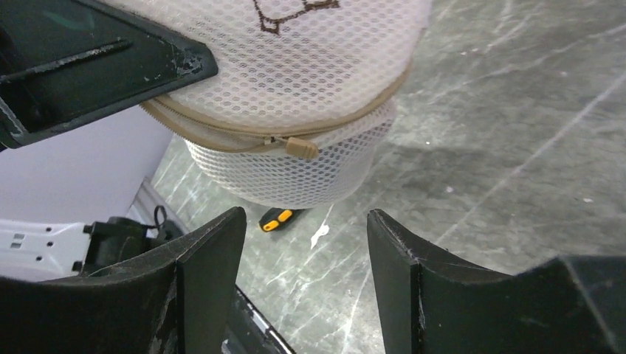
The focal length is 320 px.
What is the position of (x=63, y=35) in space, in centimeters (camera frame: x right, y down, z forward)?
(-10.1, -5.6, 12.6)

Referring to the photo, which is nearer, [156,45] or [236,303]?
[156,45]

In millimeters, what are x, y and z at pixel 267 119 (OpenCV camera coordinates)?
(-25, -28, 158)

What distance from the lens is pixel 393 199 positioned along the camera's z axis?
12.85 inches

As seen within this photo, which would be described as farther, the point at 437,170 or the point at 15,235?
the point at 15,235

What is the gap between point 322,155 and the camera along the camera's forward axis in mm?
181

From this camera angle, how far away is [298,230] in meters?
0.394

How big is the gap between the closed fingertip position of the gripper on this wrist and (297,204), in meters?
0.074

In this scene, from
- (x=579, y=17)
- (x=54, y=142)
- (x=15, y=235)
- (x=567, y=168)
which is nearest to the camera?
(x=567, y=168)

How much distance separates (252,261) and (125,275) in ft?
1.225

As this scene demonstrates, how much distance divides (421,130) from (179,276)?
297 mm

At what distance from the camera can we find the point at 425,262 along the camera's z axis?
0.080 metres

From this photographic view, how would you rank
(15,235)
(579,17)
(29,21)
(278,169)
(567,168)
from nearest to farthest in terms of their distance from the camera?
(29,21), (278,169), (567,168), (579,17), (15,235)

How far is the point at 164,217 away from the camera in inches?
24.00

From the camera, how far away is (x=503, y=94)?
0.948 feet

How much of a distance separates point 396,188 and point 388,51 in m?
0.188

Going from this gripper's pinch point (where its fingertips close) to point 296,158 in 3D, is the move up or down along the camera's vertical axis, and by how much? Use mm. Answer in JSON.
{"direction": "up", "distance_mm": 28}

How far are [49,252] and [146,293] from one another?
441 millimetres

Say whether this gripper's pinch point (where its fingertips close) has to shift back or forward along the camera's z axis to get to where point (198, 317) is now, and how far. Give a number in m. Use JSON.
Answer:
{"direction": "back", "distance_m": 0.059}

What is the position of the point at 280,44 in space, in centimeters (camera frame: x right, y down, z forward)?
(-1.8, -6.2, 15.1)

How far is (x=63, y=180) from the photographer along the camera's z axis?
2.078 ft

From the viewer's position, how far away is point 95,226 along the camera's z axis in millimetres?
418

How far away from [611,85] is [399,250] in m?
0.264

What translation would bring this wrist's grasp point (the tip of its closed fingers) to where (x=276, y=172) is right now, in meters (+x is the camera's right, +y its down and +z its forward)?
(-0.020, -0.021, 0.045)

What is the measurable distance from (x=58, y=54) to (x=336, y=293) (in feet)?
0.969

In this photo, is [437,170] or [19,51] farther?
[437,170]

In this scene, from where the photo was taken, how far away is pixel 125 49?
0.134 metres
